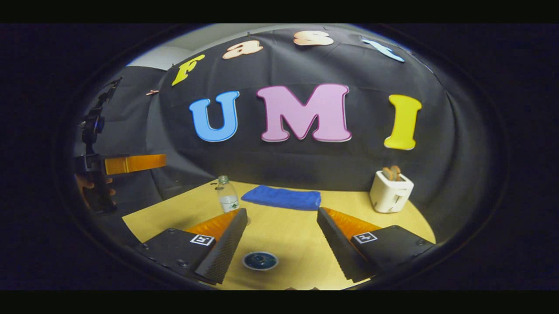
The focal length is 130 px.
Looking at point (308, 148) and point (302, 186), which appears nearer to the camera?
point (308, 148)

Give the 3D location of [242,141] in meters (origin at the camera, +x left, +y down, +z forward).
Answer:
(0.185, -0.144, 0.628)

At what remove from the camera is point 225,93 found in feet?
1.707

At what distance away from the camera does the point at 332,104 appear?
0.434m

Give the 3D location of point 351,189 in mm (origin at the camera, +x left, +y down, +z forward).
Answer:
(-370, 126, 598)

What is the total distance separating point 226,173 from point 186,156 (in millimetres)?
380

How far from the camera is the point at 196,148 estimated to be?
707 mm

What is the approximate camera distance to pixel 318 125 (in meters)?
0.494

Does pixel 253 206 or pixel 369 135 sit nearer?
pixel 369 135

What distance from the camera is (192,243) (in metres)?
0.056

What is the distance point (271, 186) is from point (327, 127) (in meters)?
0.456

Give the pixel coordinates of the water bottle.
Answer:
(227,196)

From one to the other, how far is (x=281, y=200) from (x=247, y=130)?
403 mm

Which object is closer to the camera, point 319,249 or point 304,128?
point 319,249

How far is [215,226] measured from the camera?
0.312 feet

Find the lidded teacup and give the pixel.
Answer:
(260, 260)

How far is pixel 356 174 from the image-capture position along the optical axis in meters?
0.551

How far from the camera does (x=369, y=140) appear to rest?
458mm

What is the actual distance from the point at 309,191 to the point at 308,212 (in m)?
0.152
